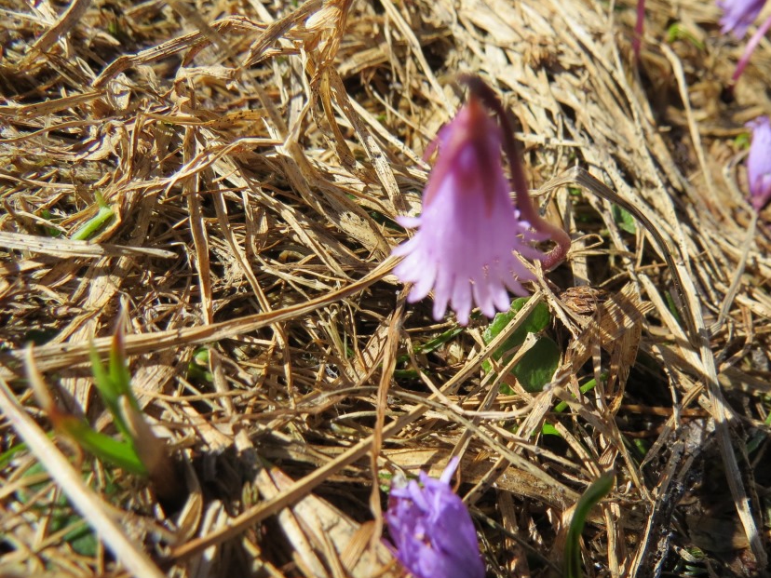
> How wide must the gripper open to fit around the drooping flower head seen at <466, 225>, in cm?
~1.1 centimetres.
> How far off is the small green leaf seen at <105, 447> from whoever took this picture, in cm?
~5.1 centimetres.
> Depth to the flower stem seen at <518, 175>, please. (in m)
~0.057 metres.
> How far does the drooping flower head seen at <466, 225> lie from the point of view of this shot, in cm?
~5.4 centimetres.
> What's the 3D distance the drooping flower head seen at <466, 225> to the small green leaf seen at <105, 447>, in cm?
~2.6 centimetres.
